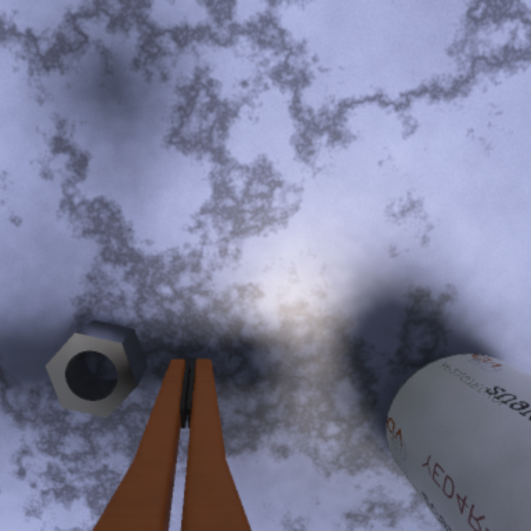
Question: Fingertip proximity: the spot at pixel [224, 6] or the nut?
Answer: The nut

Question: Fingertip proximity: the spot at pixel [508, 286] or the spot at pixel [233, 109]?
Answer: The spot at pixel [233, 109]

